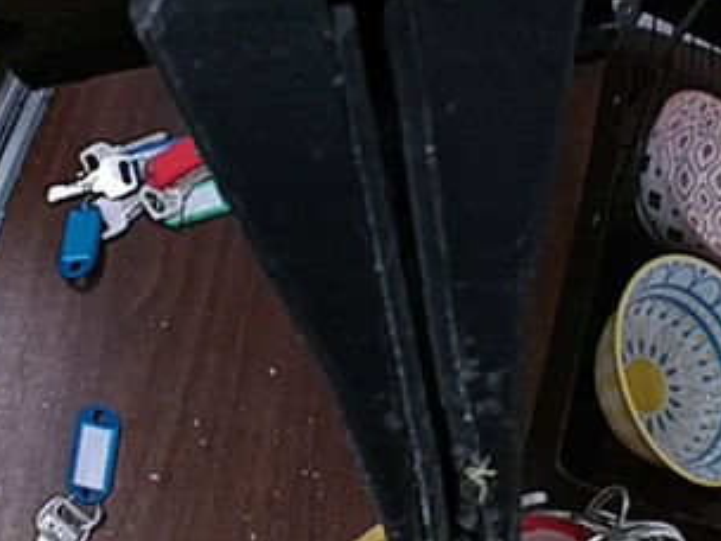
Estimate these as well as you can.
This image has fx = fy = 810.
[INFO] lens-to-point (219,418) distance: 0.400 m.
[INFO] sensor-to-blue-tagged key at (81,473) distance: 0.369 m.
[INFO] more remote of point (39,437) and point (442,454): Point (39,437).
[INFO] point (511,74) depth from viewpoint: 0.077 m.
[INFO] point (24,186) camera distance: 0.433 m.
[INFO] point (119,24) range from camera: 0.088 m.
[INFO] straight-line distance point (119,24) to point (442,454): 0.062 m.
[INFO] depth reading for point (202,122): 0.077 m.
